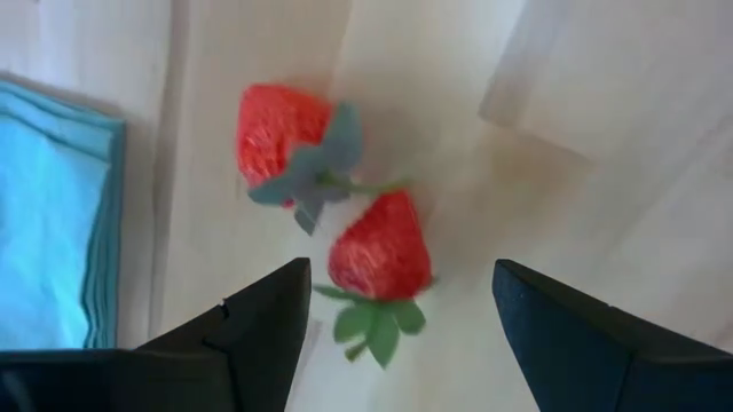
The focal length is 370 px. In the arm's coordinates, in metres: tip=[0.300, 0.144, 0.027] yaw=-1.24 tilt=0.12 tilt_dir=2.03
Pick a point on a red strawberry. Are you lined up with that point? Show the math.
Red strawberry: pixel (380, 254)
Spot straight below the gripper: (404, 272)
Error right in the image ≈ -0.008 m
Error up in the image ≈ 0.005 m
Image right, in the arm's axes = (cos(yaw), sin(yaw)) = (cos(-1.24), sin(-1.24)) = (0.325, -0.946)
Image up, in the arm's axes = (-sin(yaw), cos(yaw)) = (0.946, 0.325)
Move = error right × image right + error up × image up = -0.008 × (0.325, -0.946) + 0.005 × (0.946, 0.325) = (0.002, 0.009) m
Target = tip + move = (0.300, 0.144) + (0.002, 0.009) = (0.302, 0.153) m
Length of the move = √(0.002² + 0.009²) = 0.009 m
Lined up (within 0.02 m)? 0.009 < 0.02, so yes
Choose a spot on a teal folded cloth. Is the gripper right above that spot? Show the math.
Teal folded cloth: pixel (57, 218)
Spot straight below the gripper: (404, 272)
Error right in the image ≈ -0.123 m
Error up in the image ≈ 0.007 m
Image right, in the arm's axes = (cos(yaw), sin(yaw)) = (cos(-1.24), sin(-1.24)) = (0.325, -0.946)
Image up, in the arm's axes = (-sin(yaw), cos(yaw)) = (0.946, 0.325)
Move = error right × image right + error up × image up = -0.123 × (0.325, -0.946) + 0.007 × (0.946, 0.325) = (-0.033, 0.119) m
Target = tip + move = (0.300, 0.144) + (-0.033, 0.119) = (0.267, 0.263) m
Length of the move = √((-0.033)² + 0.119²) = 0.123 m
Lined up (within 0.02 m)? 0.123 ≥ 0.02, so no
